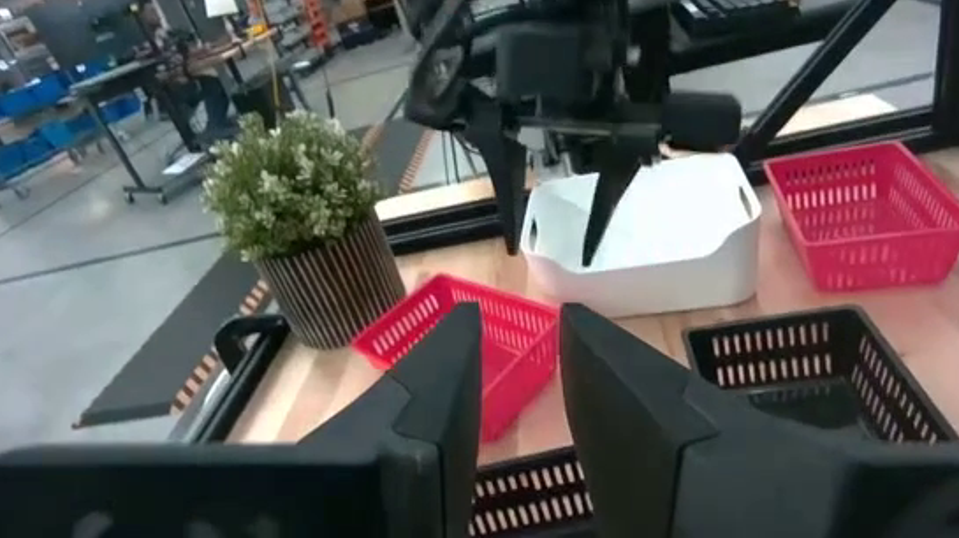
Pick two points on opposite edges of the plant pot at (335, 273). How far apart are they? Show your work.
True span ≈ 12.4 cm
Edge pixels: (283, 311), (394, 262)
Span in the image = √((394 − 283)² + (311 − 262)²) = 121 px
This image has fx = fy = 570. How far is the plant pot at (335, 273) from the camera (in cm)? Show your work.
Distance = focal length × true span / span in the image = 570 × 12.4 / 121 = 58.4 cm
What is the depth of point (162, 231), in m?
3.711
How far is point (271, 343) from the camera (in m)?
0.627
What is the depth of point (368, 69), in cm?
506.2
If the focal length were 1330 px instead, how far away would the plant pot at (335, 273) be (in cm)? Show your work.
Distance = focal length × true span / span in the image = 1330 × 12.4 / 121 = 136.3 cm
